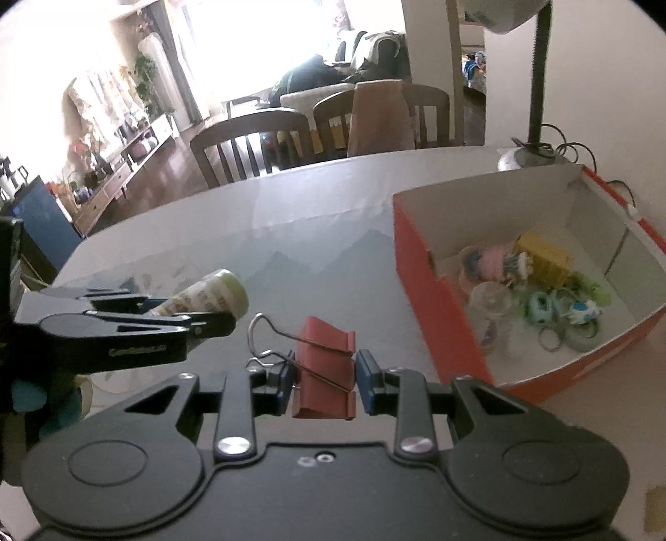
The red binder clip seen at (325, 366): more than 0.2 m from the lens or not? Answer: No.
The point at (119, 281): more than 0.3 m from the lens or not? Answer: Yes.
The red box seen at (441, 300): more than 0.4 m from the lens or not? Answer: No.
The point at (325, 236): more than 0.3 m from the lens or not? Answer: Yes.
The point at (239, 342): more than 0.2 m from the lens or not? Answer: Yes.
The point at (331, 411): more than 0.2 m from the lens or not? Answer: No.
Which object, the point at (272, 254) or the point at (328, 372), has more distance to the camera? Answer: The point at (272, 254).
